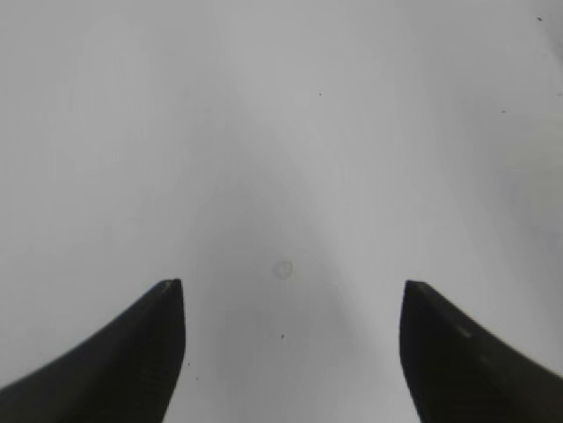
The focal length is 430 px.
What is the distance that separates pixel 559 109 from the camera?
1.096 ft

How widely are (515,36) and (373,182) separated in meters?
0.167

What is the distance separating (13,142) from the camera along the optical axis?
378mm

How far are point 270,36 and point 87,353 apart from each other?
0.340 m

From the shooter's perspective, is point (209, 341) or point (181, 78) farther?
point (181, 78)

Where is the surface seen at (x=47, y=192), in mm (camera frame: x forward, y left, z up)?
(363, 195, 4)

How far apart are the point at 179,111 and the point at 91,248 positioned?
13.3 centimetres

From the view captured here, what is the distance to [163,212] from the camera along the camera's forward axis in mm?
347

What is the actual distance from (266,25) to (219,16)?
0.146 feet

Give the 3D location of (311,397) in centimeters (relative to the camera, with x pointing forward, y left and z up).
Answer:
(30.2, -2.1, -13.8)

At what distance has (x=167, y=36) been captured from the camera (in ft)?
1.270

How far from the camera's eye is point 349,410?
0.976 ft

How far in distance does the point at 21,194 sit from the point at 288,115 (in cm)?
23.3

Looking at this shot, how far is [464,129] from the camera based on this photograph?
338 mm

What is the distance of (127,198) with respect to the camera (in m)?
0.353

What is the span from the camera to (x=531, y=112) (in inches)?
13.24

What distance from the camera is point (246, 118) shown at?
0.359 metres

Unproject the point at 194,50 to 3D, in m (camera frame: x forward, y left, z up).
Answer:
(0.380, 0.076, 0.128)

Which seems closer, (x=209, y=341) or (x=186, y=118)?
(x=209, y=341)

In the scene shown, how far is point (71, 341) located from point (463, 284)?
0.961 feet
